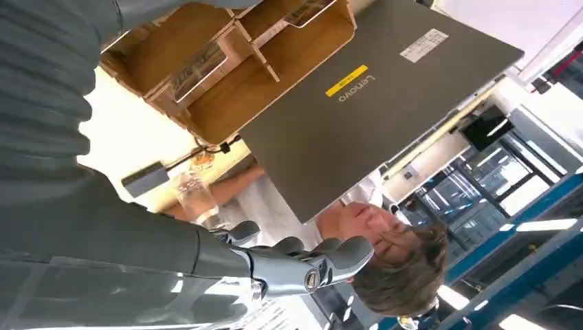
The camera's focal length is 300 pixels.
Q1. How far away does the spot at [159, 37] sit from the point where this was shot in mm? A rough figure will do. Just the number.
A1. 267

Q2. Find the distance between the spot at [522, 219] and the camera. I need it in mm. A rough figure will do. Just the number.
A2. 4756

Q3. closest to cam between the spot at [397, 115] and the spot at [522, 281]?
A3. spot at [397, 115]

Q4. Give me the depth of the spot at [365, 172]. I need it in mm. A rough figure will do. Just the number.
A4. 370

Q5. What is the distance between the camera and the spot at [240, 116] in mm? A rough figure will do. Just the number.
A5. 314

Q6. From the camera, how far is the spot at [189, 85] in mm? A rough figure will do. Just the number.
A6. 238

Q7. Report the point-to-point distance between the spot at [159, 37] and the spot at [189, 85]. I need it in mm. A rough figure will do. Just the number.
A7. 70

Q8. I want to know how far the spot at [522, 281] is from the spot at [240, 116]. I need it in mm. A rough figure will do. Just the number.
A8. 4228

